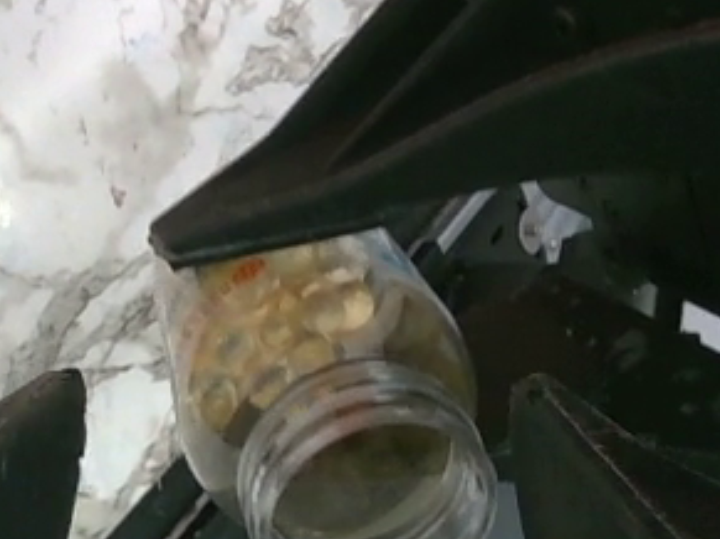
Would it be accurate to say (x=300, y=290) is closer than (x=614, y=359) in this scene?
Yes

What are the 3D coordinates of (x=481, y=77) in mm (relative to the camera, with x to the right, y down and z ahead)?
(21, -33, 168)

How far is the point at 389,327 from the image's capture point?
15.7 cm

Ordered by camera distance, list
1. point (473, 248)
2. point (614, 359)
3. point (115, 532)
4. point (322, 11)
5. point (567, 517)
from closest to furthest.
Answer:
1. point (567, 517)
2. point (614, 359)
3. point (115, 532)
4. point (322, 11)
5. point (473, 248)

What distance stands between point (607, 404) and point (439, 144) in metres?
0.064

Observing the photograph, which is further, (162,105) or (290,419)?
(162,105)

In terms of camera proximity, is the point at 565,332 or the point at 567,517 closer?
the point at 567,517

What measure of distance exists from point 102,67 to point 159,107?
3.2cm

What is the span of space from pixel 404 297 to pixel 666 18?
0.060m

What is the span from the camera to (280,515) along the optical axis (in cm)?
14.2

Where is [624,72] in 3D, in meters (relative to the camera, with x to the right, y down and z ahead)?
(0.034, -0.026, 0.127)

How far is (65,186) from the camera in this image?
0.373 meters

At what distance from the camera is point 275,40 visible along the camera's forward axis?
1.525 feet

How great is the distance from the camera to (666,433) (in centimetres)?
16.7

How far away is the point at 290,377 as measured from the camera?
0.483 feet

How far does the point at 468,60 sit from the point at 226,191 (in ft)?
0.156

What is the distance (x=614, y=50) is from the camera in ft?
0.420

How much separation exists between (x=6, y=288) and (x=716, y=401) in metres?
0.266

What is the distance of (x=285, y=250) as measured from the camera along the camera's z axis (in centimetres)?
16.9

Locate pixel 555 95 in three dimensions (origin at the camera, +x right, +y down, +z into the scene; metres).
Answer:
(0.027, -0.024, 0.134)

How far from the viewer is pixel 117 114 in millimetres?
392

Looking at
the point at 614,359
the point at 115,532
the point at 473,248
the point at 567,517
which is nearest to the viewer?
the point at 567,517

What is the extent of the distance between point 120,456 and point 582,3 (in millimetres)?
299
